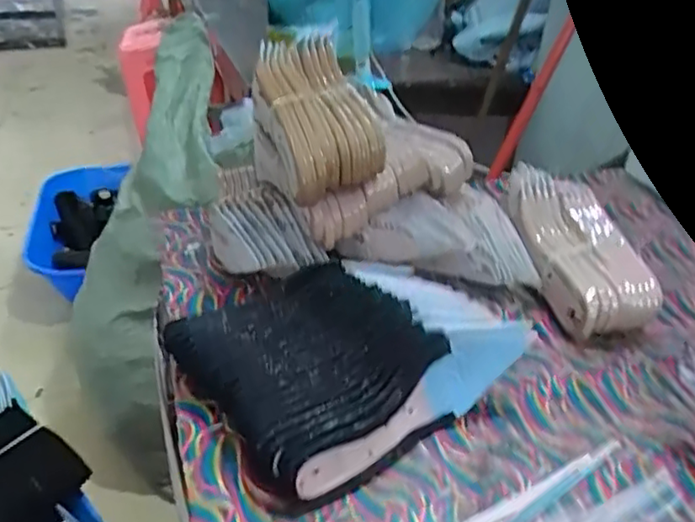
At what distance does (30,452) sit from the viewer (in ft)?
3.349

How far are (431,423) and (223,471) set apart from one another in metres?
0.171

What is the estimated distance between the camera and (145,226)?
1.286 m

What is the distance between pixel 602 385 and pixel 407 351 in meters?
0.208

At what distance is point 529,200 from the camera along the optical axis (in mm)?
749

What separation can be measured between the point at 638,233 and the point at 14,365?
1.397 m

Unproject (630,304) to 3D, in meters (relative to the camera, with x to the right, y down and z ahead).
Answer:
(0.284, 0.043, 0.636)

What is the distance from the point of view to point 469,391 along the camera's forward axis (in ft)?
1.746

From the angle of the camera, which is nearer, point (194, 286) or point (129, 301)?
point (194, 286)

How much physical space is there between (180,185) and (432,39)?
722 mm

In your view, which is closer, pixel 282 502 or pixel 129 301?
pixel 282 502

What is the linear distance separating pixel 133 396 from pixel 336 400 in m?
0.807

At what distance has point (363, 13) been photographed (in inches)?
49.82

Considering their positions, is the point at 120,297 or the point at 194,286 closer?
the point at 194,286

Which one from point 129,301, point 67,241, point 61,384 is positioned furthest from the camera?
point 67,241

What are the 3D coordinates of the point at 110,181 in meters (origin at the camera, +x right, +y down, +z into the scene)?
(-0.791, -0.265, 2.119)

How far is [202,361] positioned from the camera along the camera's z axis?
524mm

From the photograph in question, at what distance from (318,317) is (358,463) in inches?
5.21

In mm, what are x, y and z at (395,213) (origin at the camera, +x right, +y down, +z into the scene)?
(51, -51, 676)

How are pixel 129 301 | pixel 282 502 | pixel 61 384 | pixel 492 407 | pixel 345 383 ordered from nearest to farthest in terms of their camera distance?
pixel 282 502 < pixel 345 383 < pixel 492 407 < pixel 129 301 < pixel 61 384

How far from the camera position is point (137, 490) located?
1249 mm

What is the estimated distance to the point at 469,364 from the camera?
0.523 metres

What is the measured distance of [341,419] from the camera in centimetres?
47.5
